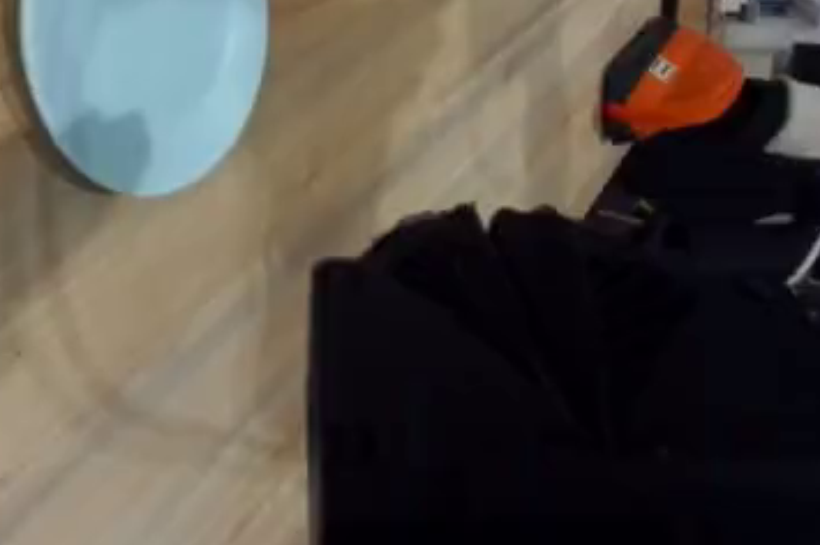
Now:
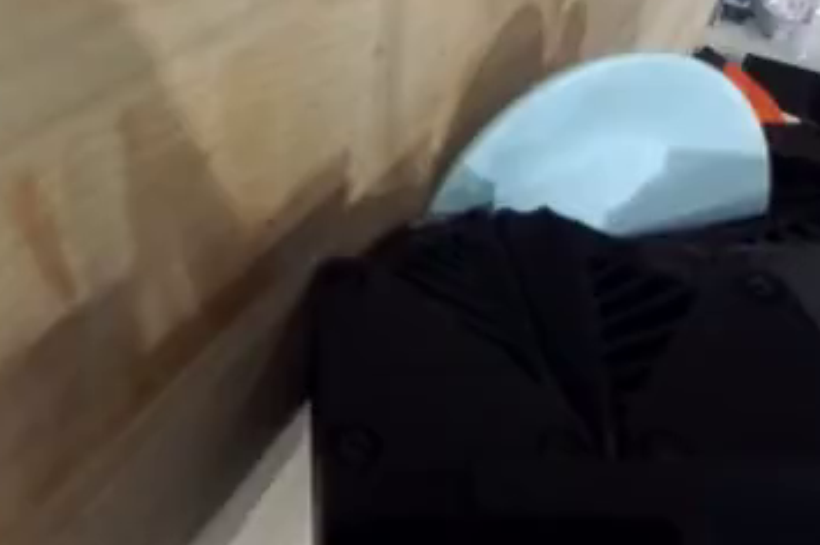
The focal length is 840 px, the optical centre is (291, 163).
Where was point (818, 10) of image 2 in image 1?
out of view
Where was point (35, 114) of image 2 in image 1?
out of view
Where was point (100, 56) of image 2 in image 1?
out of view
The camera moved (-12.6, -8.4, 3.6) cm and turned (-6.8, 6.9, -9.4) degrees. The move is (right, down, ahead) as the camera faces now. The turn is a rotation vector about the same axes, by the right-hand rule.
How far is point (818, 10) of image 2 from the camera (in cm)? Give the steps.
In image 1: out of view, so can't triangulate
Depth: about 223.1 cm
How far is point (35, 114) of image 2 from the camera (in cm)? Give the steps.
In image 1: out of view, so can't triangulate
Depth: about 7.7 cm
